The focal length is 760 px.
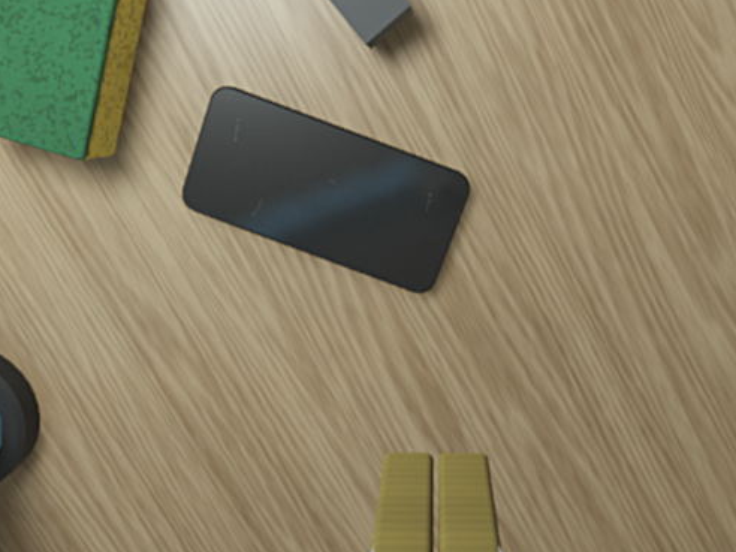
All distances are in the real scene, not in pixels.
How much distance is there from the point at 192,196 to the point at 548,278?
209mm

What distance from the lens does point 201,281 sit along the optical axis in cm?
45.8

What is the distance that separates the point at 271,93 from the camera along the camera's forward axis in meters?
0.431

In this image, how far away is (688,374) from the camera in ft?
1.442

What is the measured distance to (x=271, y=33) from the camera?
0.424 meters

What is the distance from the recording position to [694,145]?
1.352 feet

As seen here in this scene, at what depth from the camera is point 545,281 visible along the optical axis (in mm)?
437

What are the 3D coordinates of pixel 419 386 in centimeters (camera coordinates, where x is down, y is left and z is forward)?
(6.6, -3.1, 45.8)

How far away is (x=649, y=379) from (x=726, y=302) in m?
0.062

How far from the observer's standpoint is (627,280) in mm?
432

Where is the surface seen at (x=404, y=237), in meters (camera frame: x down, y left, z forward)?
(-0.022, -0.021, 0.432)

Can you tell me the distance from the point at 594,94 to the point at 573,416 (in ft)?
0.618

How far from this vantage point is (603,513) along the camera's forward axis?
46.3 cm
